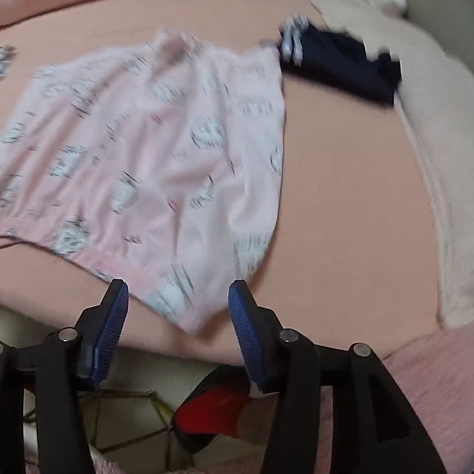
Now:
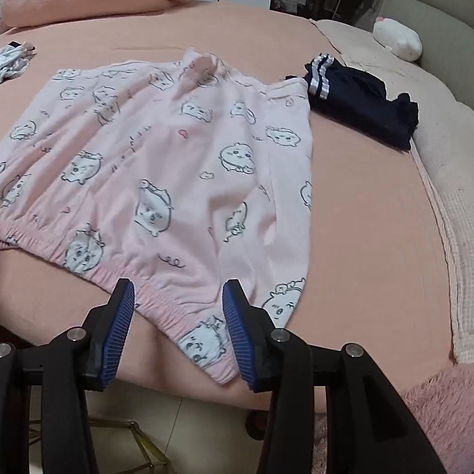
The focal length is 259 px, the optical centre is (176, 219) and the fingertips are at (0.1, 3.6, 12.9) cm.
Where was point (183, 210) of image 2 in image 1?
[157, 191]
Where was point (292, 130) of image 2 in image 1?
[264, 100]
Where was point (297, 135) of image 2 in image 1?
[269, 105]
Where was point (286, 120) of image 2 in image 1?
[258, 90]
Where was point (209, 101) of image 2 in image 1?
[182, 80]
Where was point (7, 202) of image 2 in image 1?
[5, 201]
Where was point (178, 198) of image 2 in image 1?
[153, 180]
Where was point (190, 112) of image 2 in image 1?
[163, 95]
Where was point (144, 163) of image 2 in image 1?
[123, 152]
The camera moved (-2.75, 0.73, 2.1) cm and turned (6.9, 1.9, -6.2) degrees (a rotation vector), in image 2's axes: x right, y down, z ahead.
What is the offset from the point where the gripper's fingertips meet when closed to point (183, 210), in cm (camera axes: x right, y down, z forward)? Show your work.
Match in image 1: (157, 191)
Lens distortion: small
Without the rotation = (157, 191) rotated by (-6.9, -1.9, 6.2) degrees = (150, 220)
Shift in x = 150 - 183 = -33 px
Pixels from centre = 150 - 176 = -26 px
Depth = (focal length × move right - pixels from centre × move ahead) / shift = (259 × (-2.75) - (-26) × 2.1) / (-33) = (-712.25 - (-54.6)) / (-33) = -657.65 / (-33) = 19.9 cm
Right of the camera = (x - centre x) × depth / focal length = (183 - 176) × 19.9 / 259 = 0.5 cm
Down from the camera = (y - centre y) × depth / focal length = (210 - 219) × 19.9 / 259 = -0.7 cm
From the fingertips = (right, down, depth) - fingertips = (0.5, -0.7, 19.9) - (0.1, 3.6, 12.9) = (0.4, -4.3, 7.0) cm
Would the fingertips close on that exact spot? no
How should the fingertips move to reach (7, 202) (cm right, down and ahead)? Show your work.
Match in image 1: (5, 201)
Lens distortion: too large to triangulate
Depth by eye ≈ 21.5 cm
Right of the camera ≈ -16.7 cm
Down from the camera ≈ -1.7 cm
From the fingertips = (right, down, depth) - fingertips = (-16.7, -1.7, 21.5) - (0.1, 3.6, 12.9) = (-16.8, -5.3, 8.6) cm
Would the fingertips close on that exact spot? no
